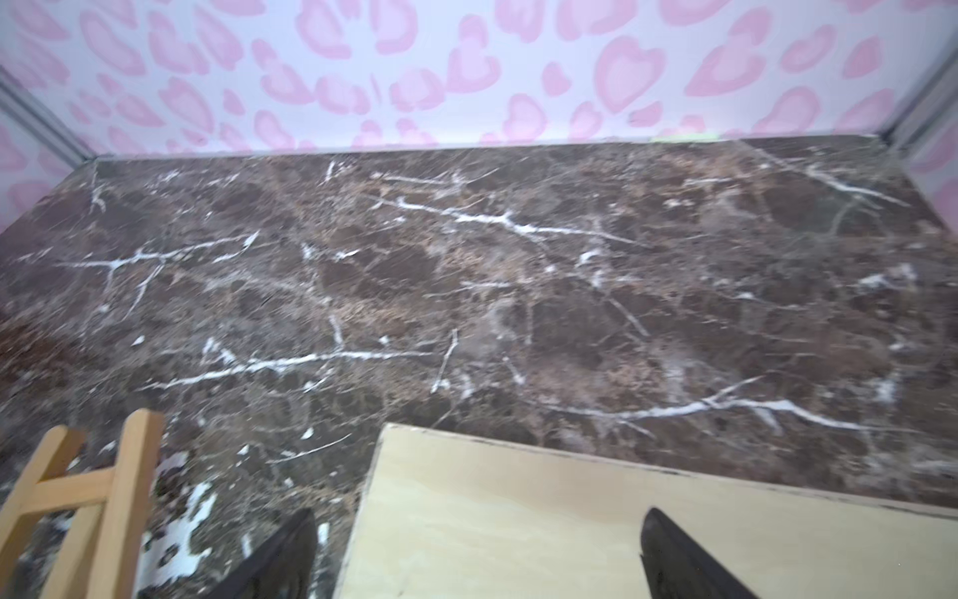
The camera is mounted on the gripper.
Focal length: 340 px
**Question:** Is the gripper going to be short of the board at pixel (570, 518) even after moving 3cm in the direction it points?
**Answer:** Yes.

**Question:** In the wrist camera's image, what's the vertical gap between the board at pixel (570, 518) and the gripper's pointing direction (cm)?
**Answer:** Down 11.9cm.

**Question:** In which lateral direction, left or right, does the board at pixel (570, 518) sit relative to the gripper?
**Answer:** Right.

